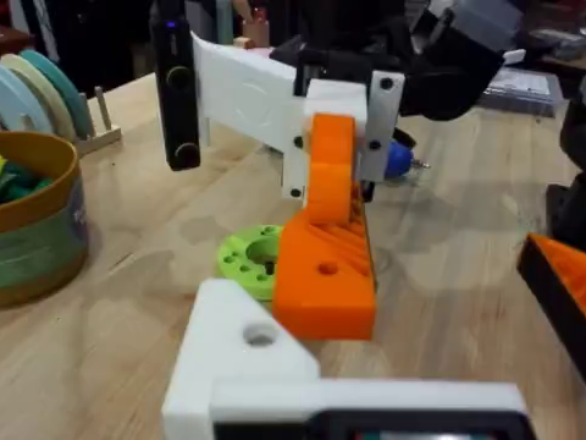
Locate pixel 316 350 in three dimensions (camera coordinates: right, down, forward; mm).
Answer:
(19, 101, 345)

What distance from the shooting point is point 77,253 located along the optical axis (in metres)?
0.395

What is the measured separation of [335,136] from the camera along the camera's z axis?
20.3cm

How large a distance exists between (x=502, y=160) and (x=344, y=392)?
0.605 meters

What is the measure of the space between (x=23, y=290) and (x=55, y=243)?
0.045 meters

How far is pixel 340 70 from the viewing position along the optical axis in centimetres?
25.5

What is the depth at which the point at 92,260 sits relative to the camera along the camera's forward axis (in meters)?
0.424

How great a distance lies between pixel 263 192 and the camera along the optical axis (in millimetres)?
529

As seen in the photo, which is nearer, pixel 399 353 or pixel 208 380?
pixel 208 380

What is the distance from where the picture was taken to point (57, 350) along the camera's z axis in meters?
0.341

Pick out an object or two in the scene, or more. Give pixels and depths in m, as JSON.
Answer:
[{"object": "bright green disc", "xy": [250, 253], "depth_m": 0.418}]

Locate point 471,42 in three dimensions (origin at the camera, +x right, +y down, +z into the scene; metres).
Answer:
(0.134, -0.133, 0.327)

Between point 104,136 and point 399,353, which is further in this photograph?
point 104,136

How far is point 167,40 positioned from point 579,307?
301 millimetres

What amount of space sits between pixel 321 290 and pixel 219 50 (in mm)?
218

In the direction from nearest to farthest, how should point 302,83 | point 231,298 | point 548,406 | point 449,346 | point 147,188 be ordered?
point 231,298 → point 302,83 → point 548,406 → point 449,346 → point 147,188

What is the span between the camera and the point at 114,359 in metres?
0.334

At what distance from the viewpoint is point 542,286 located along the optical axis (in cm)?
19.2
